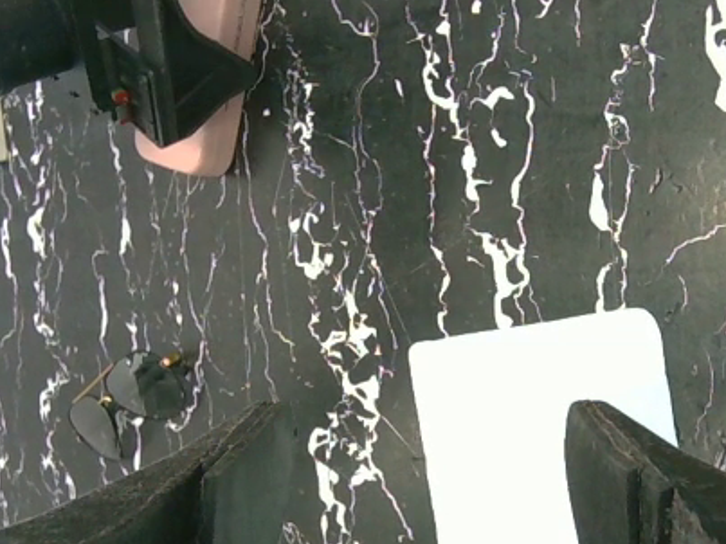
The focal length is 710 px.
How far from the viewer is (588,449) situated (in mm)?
123

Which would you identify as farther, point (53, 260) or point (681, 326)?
point (53, 260)

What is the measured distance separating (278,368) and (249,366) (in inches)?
1.05

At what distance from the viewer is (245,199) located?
0.475 metres

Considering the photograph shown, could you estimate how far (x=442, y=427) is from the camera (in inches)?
15.11

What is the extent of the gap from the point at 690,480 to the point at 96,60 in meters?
0.376

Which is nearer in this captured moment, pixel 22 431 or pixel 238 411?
pixel 238 411

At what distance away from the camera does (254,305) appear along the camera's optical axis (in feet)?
1.550

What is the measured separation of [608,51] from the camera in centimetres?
32.1

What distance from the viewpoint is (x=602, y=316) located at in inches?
12.80

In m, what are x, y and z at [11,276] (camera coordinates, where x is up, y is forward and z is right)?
(-0.005, 0.667, -0.310)

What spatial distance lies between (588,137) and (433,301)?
0.119 meters

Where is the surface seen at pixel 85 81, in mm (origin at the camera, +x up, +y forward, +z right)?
(99, 396, -144)

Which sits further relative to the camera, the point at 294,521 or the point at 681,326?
the point at 294,521

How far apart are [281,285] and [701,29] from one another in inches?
10.92

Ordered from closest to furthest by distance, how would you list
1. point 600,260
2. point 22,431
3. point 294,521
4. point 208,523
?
point 208,523, point 600,260, point 294,521, point 22,431

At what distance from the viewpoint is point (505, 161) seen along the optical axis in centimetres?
35.6

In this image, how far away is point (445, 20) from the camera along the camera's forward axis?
0.376 meters

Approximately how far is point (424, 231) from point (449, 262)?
23 millimetres

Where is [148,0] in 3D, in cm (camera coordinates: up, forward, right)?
(12.7, 35.5, -10.0)

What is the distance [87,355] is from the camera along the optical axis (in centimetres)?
59.9

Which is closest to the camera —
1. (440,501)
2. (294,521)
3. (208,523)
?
(208,523)

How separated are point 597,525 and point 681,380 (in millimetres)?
214
